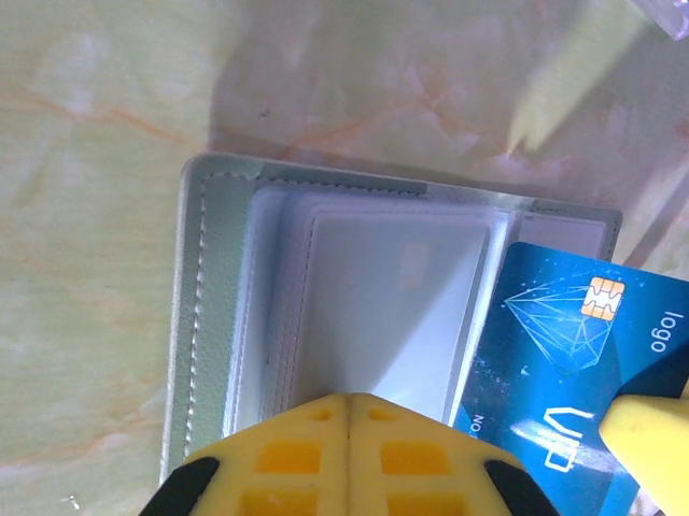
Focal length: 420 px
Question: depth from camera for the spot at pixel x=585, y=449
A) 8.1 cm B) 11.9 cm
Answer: B)

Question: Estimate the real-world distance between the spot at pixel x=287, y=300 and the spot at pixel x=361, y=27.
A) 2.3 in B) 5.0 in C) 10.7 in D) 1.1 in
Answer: A)

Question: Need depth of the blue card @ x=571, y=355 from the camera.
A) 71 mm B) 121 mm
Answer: B)

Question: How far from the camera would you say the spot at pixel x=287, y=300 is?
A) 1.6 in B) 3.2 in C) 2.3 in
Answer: B)

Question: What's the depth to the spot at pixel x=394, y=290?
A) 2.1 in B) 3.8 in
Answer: B)

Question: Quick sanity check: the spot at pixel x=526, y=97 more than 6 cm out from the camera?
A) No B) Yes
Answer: B)

